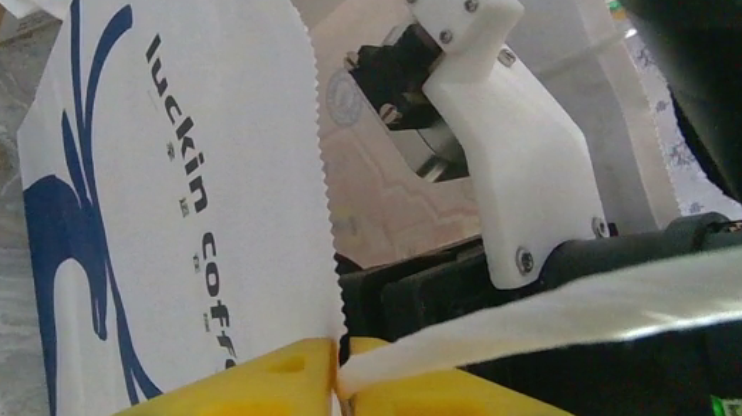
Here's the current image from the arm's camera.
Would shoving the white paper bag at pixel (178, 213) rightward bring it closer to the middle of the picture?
yes
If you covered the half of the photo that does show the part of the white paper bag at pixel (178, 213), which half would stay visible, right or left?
right
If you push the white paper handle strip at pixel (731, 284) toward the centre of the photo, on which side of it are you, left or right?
right
